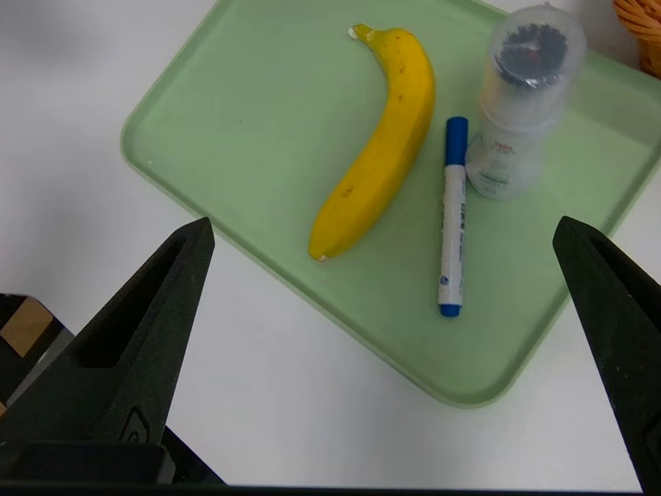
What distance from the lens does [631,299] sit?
0.086 metres

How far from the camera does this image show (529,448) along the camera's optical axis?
28.1 cm

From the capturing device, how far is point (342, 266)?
33.6 centimetres

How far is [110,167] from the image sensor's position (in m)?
0.412

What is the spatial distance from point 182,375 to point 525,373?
0.826 ft

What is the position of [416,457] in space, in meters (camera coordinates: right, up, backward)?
(0.058, -0.141, -0.296)

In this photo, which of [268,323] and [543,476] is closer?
[543,476]

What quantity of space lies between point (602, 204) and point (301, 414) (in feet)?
0.848

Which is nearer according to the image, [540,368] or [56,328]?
[540,368]

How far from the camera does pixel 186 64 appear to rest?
0.416 m

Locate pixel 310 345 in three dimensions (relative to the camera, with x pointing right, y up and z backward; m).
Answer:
(-0.014, -0.072, -0.331)

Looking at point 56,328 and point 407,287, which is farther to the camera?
point 56,328

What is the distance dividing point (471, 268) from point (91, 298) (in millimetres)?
314

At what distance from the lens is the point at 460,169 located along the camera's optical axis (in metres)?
0.316

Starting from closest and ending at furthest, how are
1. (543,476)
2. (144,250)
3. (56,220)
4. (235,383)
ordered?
(543,476) < (235,383) < (144,250) < (56,220)

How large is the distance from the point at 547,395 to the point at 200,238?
26.6 cm

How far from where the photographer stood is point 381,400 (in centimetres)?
31.0

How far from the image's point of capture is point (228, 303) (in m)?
0.354

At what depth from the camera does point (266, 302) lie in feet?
1.137

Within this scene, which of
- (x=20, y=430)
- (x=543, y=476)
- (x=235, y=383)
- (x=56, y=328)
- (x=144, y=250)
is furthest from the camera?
(x=56, y=328)

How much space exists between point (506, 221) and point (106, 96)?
0.382 m

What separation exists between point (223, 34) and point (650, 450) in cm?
43.8

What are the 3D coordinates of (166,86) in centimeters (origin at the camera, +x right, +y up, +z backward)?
(-15.0, 14.8, -41.4)
